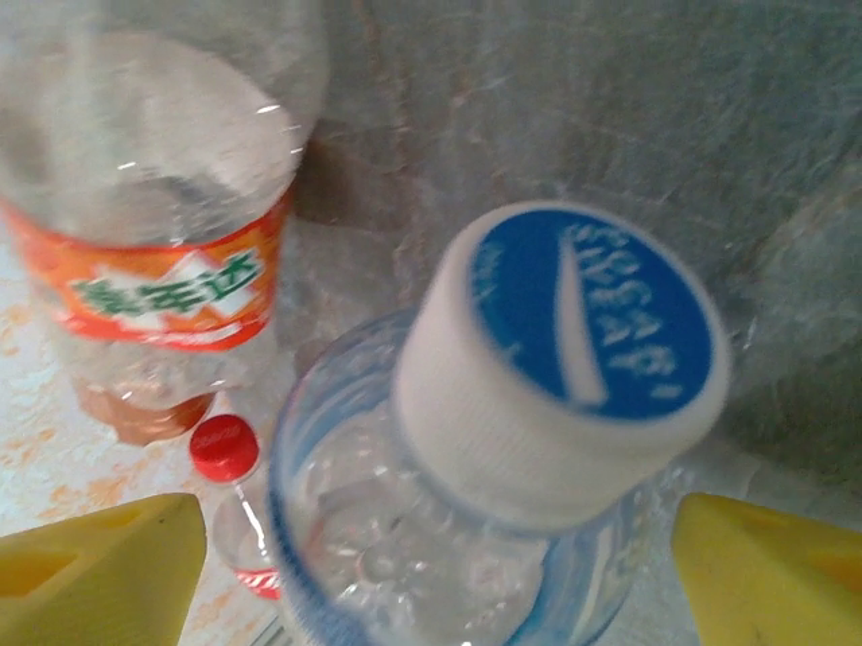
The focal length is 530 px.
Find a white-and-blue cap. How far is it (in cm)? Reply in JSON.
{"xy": [563, 366], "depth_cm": 4.5}
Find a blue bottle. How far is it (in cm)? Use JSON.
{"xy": [468, 444], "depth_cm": 5.1}
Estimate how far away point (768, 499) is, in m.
0.093
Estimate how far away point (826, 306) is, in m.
0.067
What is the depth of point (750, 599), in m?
0.072
